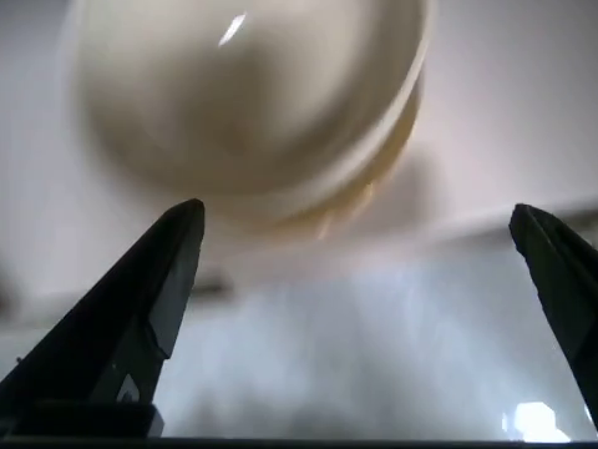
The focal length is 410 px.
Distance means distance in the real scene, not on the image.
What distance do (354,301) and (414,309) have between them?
84mm

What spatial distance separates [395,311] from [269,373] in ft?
0.698

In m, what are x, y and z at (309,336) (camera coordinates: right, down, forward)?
(0.016, 0.164, 0.600)

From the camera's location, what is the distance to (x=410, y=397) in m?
0.553

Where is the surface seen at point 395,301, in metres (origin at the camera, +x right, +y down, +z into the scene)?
(0.135, 0.107, 0.562)

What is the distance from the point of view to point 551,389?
0.502 m

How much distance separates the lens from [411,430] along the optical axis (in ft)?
1.811

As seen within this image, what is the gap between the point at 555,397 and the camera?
0.500 meters

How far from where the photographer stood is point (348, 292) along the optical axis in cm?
58.5

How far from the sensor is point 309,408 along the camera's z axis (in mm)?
595

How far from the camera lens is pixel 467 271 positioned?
0.528 metres

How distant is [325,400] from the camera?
58.9 cm

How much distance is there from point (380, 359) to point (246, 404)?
0.219 metres

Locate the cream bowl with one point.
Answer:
[246,101]

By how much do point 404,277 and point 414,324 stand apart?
6.7 cm
